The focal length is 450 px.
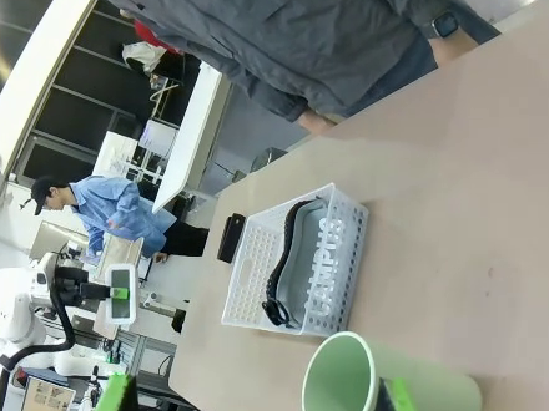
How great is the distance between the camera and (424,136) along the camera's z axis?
2.080 ft

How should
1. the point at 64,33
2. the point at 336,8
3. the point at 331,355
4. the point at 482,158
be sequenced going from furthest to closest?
the point at 64,33, the point at 336,8, the point at 482,158, the point at 331,355

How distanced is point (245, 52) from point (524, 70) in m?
0.45

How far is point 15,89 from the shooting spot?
16.163 ft

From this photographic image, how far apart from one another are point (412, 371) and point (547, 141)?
0.28 metres

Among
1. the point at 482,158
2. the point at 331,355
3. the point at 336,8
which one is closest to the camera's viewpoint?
the point at 331,355

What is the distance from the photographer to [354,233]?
2.137ft

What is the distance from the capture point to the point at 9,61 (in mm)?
4708

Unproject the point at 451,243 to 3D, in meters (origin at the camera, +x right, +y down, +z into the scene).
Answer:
(0.214, 0.042, 0.523)

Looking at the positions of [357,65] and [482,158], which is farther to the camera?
[357,65]

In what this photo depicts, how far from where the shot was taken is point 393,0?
606 millimetres

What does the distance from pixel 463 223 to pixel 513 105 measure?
153 millimetres

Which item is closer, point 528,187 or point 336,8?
point 528,187

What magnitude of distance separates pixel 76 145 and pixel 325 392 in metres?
5.72

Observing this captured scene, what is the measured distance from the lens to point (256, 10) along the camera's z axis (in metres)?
0.65

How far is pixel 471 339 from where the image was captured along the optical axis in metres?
0.44

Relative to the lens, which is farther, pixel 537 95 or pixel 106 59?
pixel 106 59

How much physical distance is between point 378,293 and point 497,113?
298 millimetres

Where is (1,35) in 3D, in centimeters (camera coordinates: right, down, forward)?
(-324.9, -219.6, 463.0)

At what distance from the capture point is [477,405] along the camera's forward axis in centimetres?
38.4

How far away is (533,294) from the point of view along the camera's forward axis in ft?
1.26

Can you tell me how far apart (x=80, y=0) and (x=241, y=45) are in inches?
223.21

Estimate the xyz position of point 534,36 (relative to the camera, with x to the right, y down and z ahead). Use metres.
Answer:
(0.312, -0.206, 0.457)
